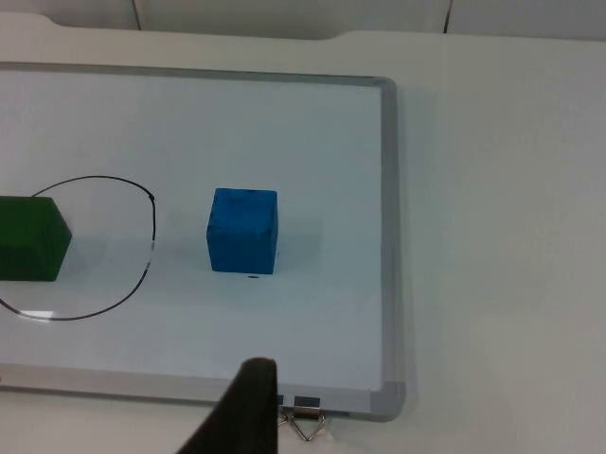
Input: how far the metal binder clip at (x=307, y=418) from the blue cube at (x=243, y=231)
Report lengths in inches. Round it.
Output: approximately 6 in
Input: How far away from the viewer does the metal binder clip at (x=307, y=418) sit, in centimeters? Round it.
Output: approximately 39 cm
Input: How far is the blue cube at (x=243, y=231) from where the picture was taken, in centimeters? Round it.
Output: approximately 43 cm
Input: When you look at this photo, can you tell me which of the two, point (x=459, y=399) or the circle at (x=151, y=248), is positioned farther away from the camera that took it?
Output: the circle at (x=151, y=248)
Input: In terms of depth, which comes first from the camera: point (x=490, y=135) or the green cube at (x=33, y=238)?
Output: the green cube at (x=33, y=238)
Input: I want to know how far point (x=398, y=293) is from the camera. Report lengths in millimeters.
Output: approximately 454 mm
